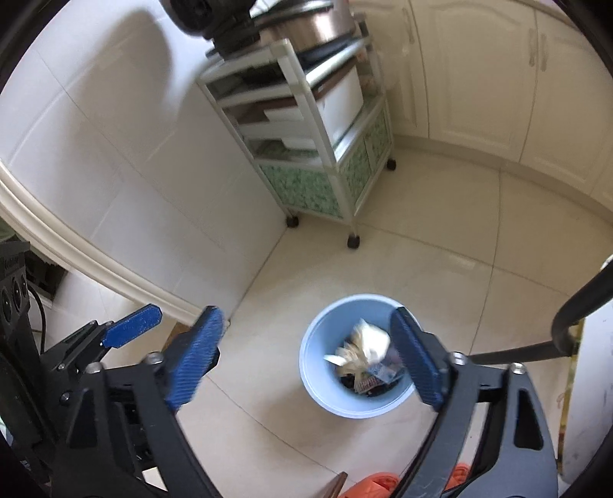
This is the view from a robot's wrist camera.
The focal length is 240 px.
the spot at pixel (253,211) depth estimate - 29.5 inches
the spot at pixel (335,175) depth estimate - 21.3 inches
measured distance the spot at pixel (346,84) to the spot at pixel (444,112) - 17.0 inches
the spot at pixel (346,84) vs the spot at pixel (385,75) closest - the spot at pixel (346,84)
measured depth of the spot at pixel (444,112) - 25.2 inches
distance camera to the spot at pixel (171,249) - 22.0 inches
